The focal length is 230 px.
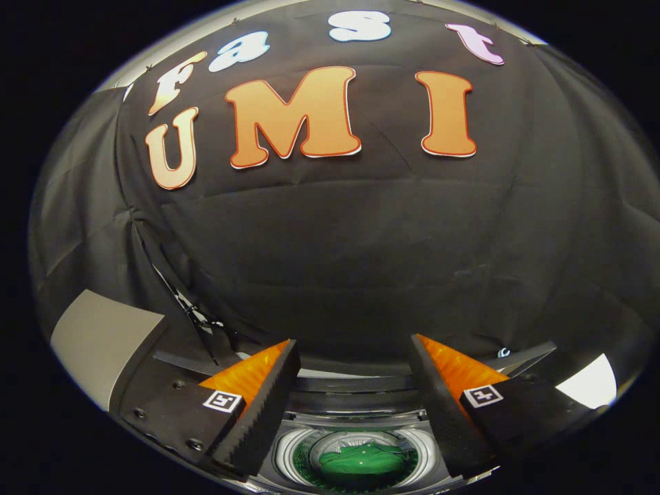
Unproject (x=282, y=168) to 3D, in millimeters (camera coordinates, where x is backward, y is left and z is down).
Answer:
(-595, 139, -255)

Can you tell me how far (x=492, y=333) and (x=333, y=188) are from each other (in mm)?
964

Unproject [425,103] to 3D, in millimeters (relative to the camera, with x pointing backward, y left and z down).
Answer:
(-437, -238, -446)

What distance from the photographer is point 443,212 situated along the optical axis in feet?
1.887

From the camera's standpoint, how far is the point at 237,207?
678mm

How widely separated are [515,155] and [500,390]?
728mm

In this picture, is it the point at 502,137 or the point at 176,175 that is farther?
the point at 176,175

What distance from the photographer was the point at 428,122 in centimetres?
46.5

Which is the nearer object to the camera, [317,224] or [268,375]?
[268,375]

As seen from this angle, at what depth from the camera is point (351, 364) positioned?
99.0 cm

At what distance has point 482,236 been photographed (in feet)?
1.915

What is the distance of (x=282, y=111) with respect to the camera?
1.656 feet

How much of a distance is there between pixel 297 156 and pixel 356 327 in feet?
2.402

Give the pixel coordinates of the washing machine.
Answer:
[353,419]

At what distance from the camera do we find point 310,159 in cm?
57.1

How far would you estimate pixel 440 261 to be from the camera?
2.118ft

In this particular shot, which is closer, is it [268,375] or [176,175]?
[268,375]

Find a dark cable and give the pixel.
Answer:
(195, 313)

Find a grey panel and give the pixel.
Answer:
(103, 339)

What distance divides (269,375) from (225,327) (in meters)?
1.344
